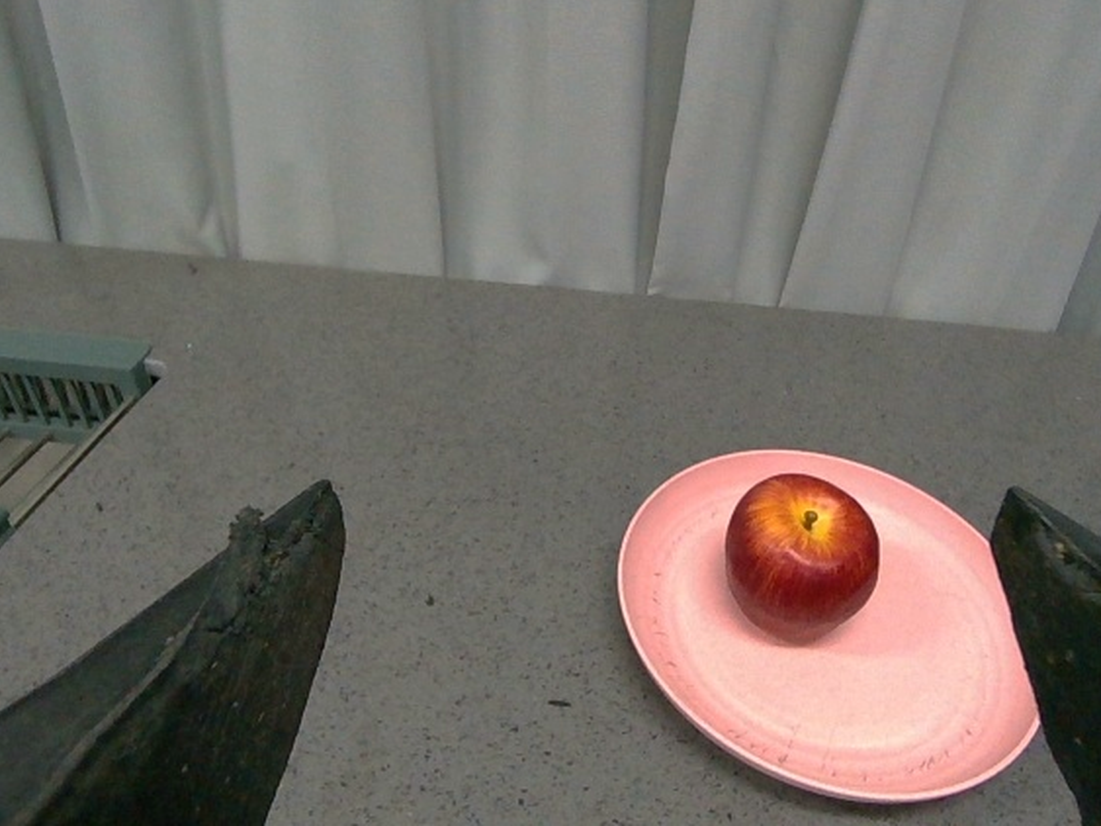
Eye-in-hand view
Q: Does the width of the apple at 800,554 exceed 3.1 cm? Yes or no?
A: yes
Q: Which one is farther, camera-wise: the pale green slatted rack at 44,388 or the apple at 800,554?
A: The more distant is the pale green slatted rack.
